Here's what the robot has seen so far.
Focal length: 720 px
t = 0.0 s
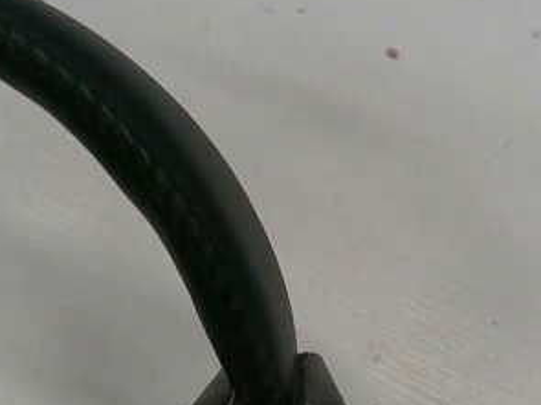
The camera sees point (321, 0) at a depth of 15.7 in.
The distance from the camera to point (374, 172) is 14.3 in.
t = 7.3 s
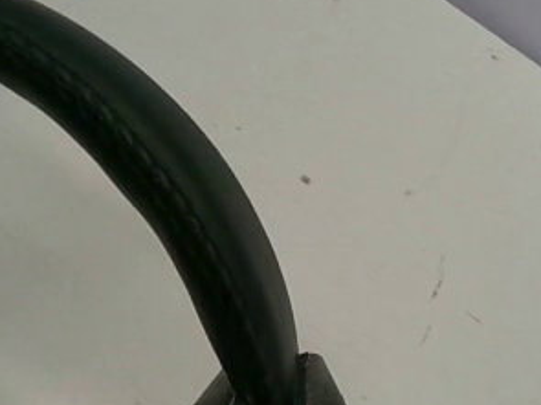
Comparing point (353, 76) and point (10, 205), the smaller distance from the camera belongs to point (10, 205).
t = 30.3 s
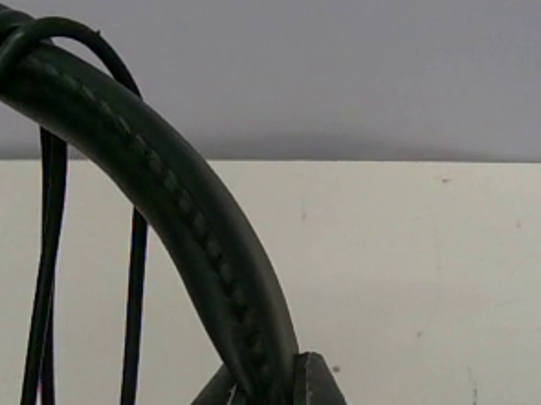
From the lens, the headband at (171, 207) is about 4.7 in away.
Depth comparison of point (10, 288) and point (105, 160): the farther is point (10, 288).
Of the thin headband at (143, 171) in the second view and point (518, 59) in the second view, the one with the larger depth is point (518, 59) in the second view.
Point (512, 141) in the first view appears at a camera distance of 14.0 in.
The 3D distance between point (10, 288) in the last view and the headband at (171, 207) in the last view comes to 26.1 in.
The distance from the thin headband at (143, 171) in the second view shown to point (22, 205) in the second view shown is 13.5 in.
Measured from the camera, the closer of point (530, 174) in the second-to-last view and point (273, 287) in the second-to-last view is point (273, 287) in the second-to-last view.
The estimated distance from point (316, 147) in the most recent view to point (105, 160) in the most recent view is 23.6 in.
